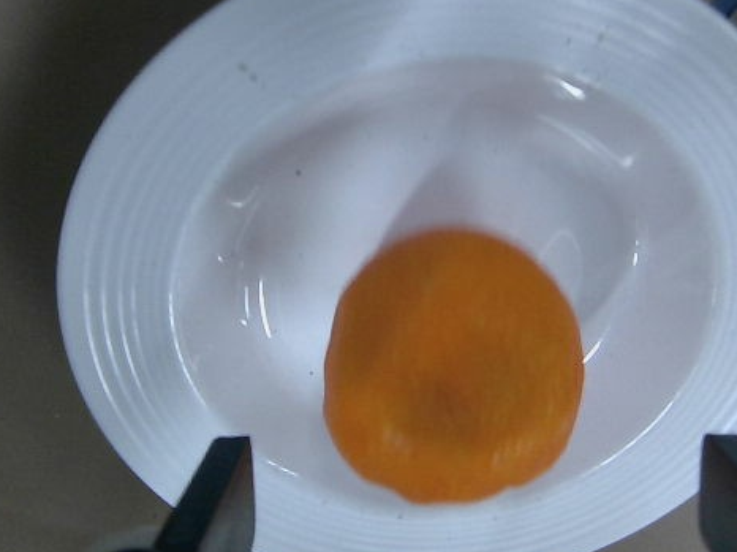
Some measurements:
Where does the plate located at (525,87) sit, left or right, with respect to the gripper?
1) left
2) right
2
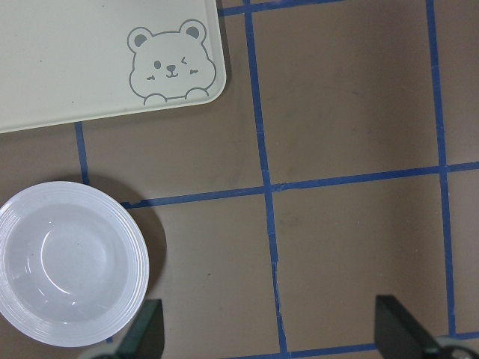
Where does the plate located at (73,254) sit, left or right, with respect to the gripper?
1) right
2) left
2
